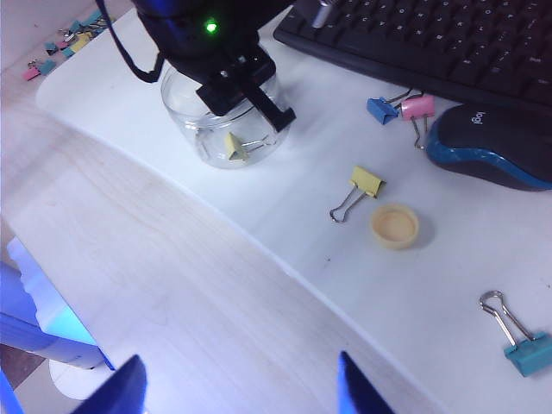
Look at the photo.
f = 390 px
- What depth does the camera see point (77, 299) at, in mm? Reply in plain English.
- The depth of point (77, 299) is 401 mm.
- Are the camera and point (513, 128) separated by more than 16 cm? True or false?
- true
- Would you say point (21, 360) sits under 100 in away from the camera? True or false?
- true
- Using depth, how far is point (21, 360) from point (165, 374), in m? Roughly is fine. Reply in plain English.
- The real-world distance between point (21, 360) and point (165, 374) is approximately 1.24 m.
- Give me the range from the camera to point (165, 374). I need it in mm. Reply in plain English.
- Point (165, 374) has a depth from the camera of 337 mm.
